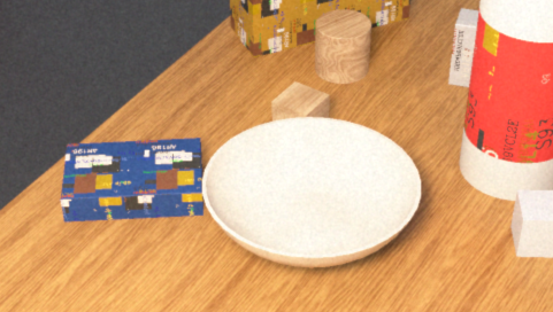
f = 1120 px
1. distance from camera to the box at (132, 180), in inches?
36.3 inches
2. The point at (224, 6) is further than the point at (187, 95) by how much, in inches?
56.2 inches
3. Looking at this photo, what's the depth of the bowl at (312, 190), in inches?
37.2 inches
